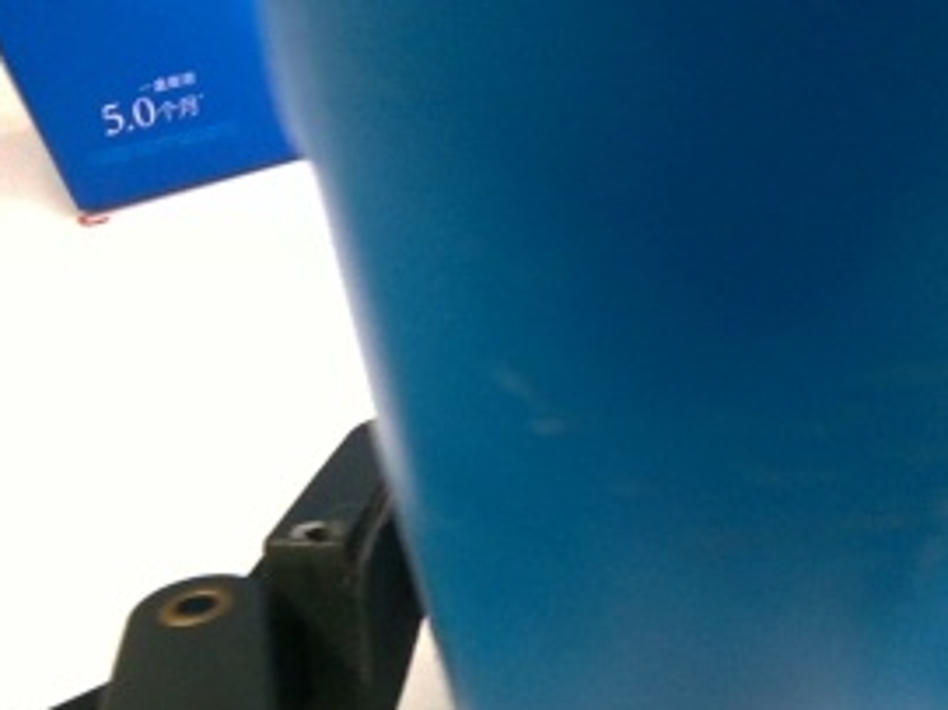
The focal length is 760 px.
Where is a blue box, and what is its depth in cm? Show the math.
Position in the image: (134, 71)
Endpoints: (29, 108), (259, 47)
Span in pixels = sqrt((259 - 29)^2 + (108 - 47)^2) = 238 px
True span ≈ 7.6 cm
Distance from the camera = focal length * true span / span in pixels = 760 * 7.6 / 238 = 24.3 cm
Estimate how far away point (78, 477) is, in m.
0.185
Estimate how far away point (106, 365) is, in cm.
21.4
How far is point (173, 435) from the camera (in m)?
0.195
